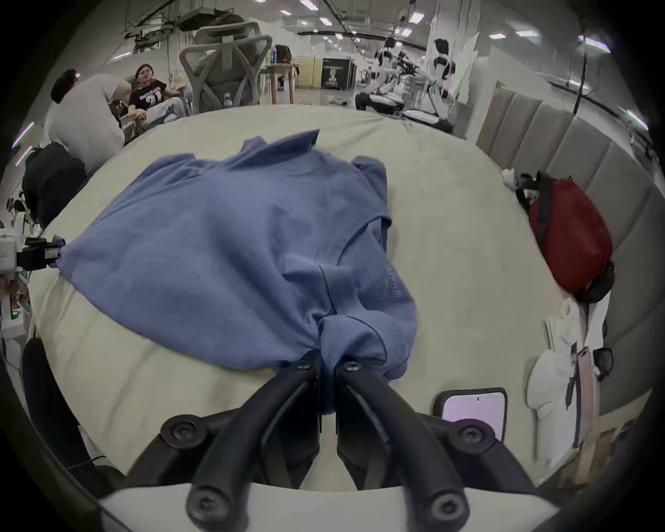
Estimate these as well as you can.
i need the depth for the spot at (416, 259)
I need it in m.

Roughly 0.193 m

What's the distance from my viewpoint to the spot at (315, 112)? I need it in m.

Roughly 0.574 m

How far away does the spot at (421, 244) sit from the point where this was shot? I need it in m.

Roughly 0.207 m

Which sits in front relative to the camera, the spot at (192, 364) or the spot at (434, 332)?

The spot at (192, 364)

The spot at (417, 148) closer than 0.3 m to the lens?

No

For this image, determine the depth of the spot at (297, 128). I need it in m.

Roughly 0.427 m

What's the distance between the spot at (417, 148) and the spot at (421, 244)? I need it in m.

Roughly 0.367 m

